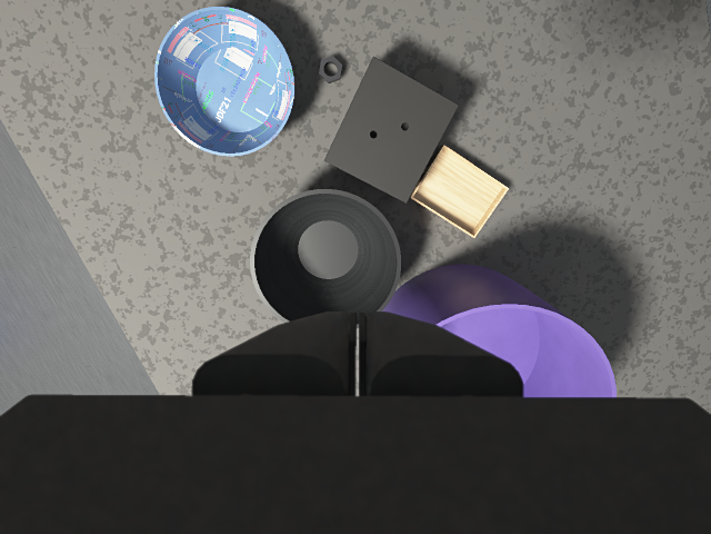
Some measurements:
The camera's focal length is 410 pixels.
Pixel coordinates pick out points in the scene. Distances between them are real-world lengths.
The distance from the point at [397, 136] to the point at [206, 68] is 0.183 meters.
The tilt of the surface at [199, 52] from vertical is 31 deg.
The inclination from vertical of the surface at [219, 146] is 25 deg.
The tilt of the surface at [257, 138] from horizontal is 62 deg.
